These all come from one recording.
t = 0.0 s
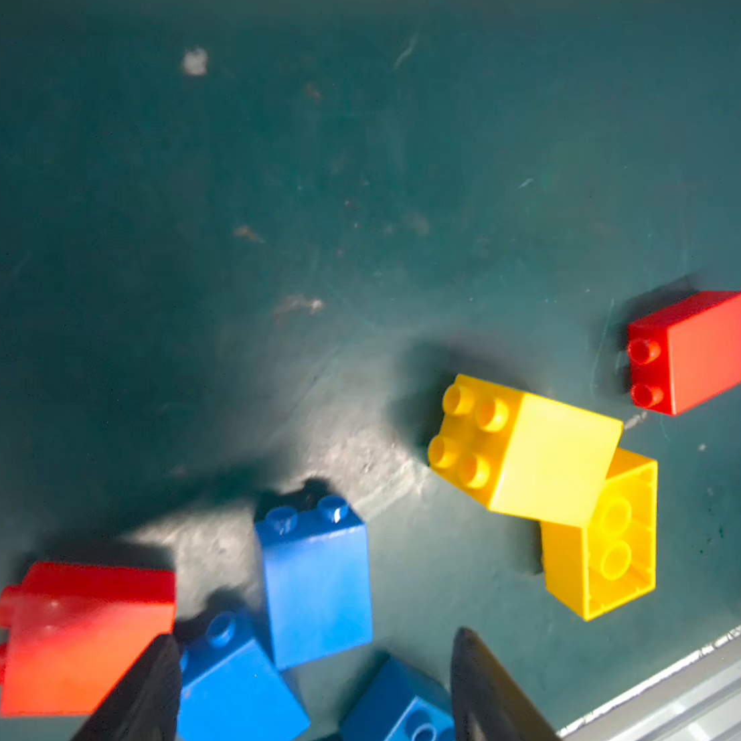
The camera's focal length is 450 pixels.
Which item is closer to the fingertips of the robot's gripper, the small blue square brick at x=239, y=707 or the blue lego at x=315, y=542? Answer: the blue lego
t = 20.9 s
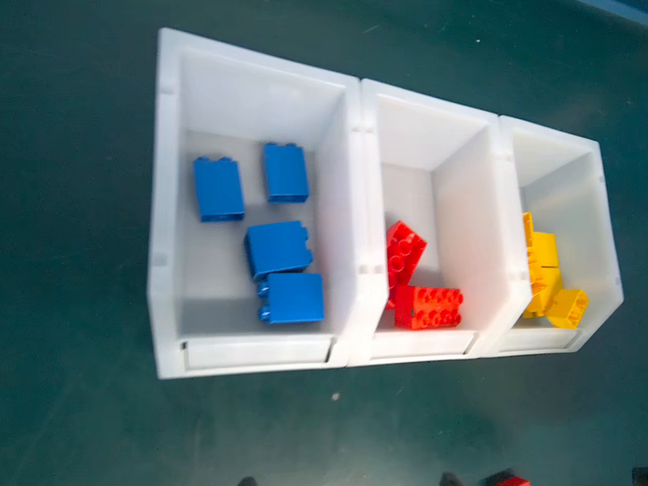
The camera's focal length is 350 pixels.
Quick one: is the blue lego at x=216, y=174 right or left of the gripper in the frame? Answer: left
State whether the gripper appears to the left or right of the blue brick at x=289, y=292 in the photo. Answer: right
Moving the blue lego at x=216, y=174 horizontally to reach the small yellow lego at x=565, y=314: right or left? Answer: right
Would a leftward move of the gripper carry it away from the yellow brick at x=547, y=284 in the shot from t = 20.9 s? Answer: yes
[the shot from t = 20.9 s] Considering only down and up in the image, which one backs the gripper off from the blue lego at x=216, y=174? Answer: down
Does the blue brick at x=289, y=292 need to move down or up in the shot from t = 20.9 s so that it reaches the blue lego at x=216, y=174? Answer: up
